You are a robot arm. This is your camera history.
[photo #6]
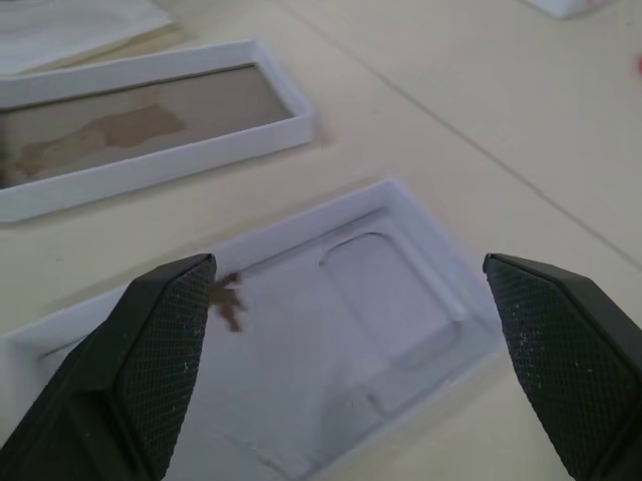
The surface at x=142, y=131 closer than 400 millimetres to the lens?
yes
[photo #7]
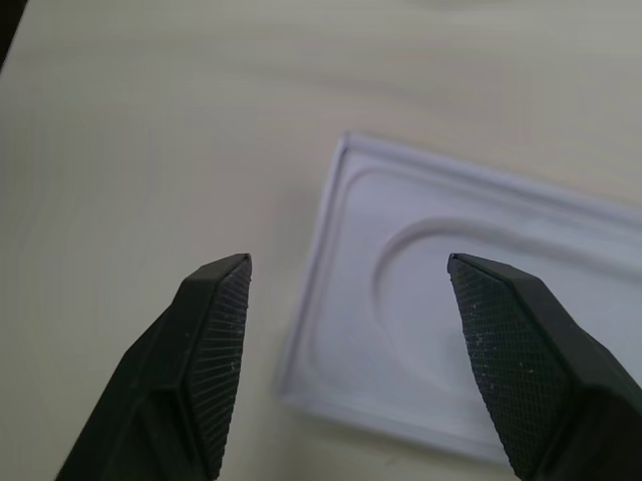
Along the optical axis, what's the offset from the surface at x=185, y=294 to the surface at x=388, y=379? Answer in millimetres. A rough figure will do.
~51 millimetres
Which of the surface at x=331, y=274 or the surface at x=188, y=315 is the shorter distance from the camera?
the surface at x=188, y=315
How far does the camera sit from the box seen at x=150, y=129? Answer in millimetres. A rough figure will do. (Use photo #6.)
~251 millimetres
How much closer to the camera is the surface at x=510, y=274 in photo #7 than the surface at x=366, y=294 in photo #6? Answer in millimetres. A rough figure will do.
117 millimetres
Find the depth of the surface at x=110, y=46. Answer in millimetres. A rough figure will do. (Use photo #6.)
~305 millimetres
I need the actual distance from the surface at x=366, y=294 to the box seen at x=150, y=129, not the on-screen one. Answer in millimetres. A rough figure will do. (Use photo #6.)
~172 millimetres
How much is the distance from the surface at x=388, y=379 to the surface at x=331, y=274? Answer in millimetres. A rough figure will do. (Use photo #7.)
~39 millimetres
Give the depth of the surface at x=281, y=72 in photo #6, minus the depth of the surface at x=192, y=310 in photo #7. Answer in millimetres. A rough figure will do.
217 millimetres
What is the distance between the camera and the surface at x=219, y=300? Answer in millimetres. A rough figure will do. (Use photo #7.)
~76 millimetres
